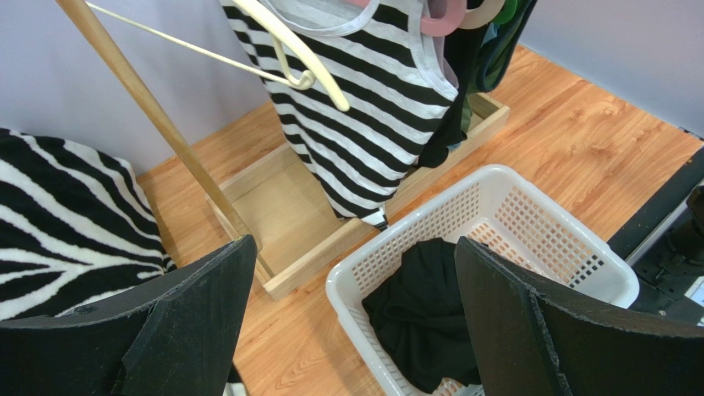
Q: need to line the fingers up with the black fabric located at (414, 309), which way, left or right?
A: right
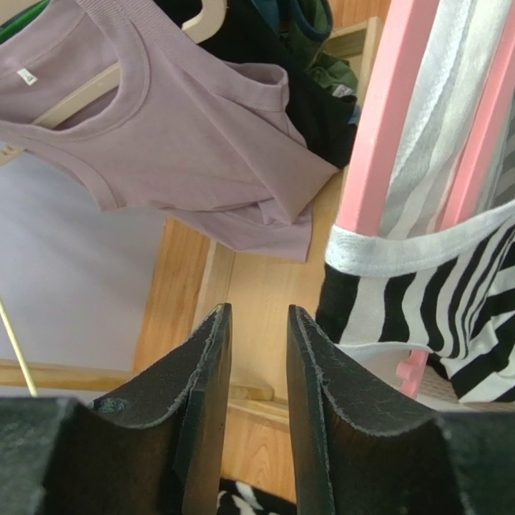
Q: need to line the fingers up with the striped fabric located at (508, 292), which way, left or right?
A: right
